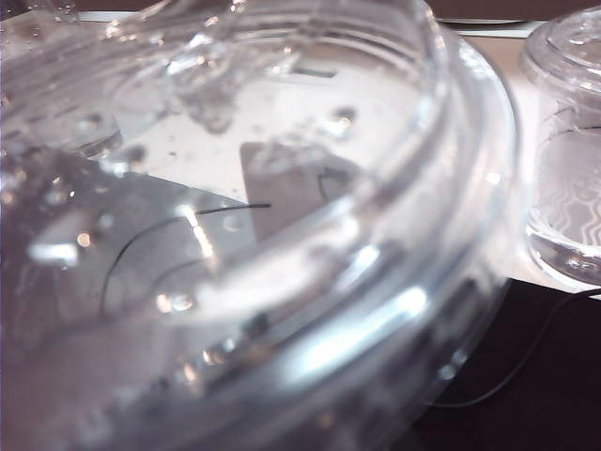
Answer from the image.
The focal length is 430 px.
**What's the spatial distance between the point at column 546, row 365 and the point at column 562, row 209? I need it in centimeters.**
Around 6.6 centimeters, point to point.

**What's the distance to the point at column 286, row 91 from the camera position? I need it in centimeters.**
Looks like 50.6 centimeters.

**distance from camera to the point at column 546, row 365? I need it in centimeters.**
It's about 17.3 centimeters away.

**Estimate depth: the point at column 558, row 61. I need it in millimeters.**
157 millimeters, roughly.

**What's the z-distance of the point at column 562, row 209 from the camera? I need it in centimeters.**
Estimated at 18.6 centimeters.

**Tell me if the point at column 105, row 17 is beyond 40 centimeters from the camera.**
Yep.

